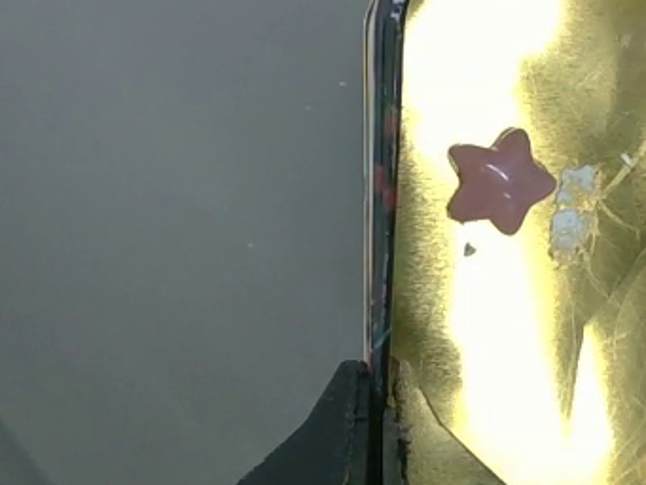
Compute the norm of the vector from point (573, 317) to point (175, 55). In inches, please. Estimated: 7.1 in.
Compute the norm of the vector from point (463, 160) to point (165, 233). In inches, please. Estimated: 6.3 in.
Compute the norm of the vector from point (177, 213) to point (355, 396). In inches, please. Estimated: 6.9 in.
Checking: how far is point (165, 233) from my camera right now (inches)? The camera is 11.1 in from point (165, 233).
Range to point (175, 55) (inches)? Point (175, 55) sits about 10.8 in away.
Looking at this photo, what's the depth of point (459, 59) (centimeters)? 14.8 cm or so.
